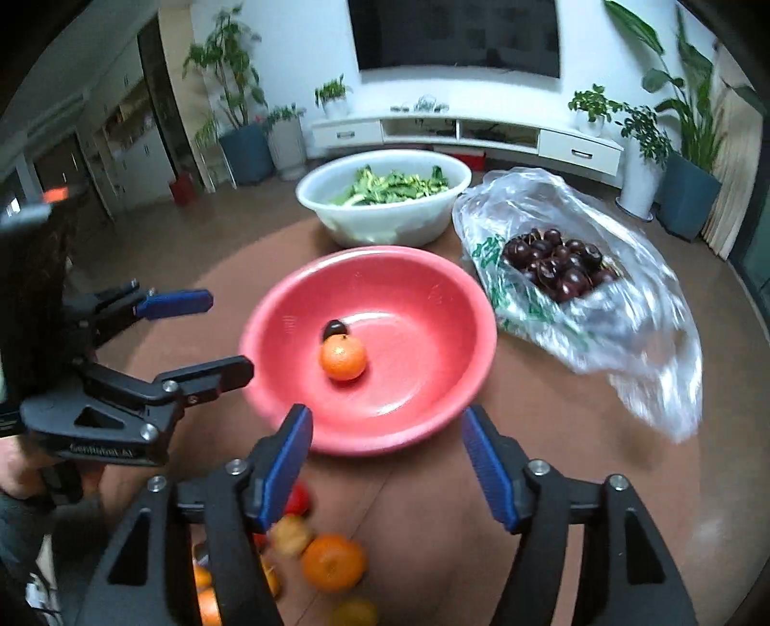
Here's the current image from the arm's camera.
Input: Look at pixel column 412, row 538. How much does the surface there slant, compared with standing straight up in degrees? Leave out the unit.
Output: 90
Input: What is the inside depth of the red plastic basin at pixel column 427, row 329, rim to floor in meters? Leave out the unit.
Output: 0.057
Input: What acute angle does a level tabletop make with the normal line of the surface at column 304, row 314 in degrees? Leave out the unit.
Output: 25
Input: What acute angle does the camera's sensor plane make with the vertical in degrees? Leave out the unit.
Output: 46
